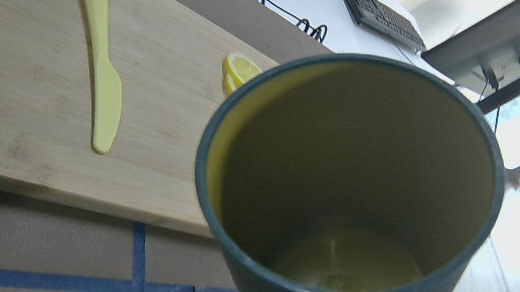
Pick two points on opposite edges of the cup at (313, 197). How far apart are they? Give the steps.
Actual size: about 7.1 cm
Edge pixels: (204, 131), (455, 282)
Size in the image = sqrt((455 - 204)^2 + (282 - 131)^2) = 293 px
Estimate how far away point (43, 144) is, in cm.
30.2
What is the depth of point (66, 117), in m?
0.32
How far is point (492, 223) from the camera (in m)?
0.11
